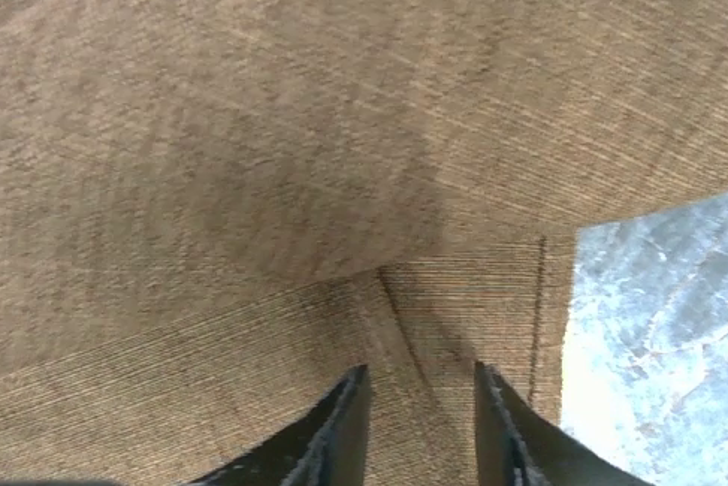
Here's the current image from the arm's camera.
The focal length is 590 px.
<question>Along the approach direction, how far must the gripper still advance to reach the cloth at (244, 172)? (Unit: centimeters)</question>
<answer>Around 1.7 centimeters to go.</answer>
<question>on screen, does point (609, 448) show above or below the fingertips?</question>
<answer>In the picture, point (609, 448) is below the fingertips.</answer>
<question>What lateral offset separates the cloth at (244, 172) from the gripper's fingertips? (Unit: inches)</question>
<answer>For the cloth at (244, 172): 1.4 inches left.</answer>
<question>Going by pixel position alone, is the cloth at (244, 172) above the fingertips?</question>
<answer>Yes.</answer>
